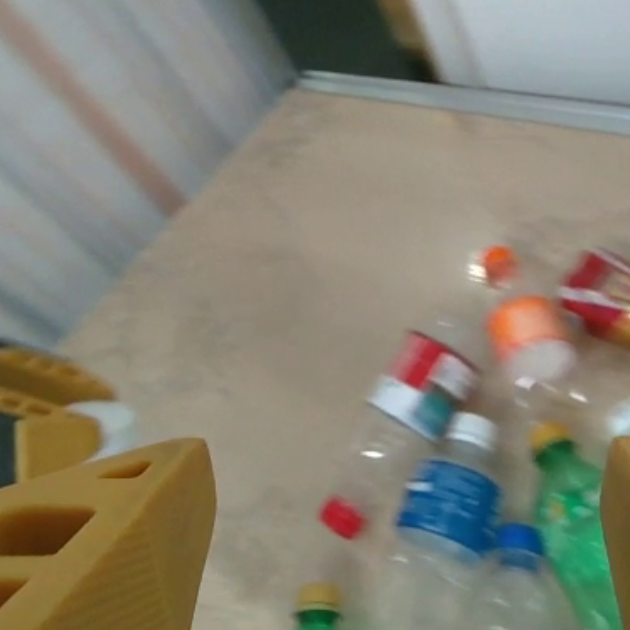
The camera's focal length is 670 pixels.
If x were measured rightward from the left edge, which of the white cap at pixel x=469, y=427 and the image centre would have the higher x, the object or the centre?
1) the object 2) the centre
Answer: 1
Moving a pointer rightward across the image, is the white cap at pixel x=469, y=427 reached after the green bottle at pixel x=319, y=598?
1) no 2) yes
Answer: 2
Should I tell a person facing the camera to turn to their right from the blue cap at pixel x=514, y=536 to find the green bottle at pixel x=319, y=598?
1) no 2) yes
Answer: 2
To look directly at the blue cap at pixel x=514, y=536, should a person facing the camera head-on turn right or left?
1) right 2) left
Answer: 2
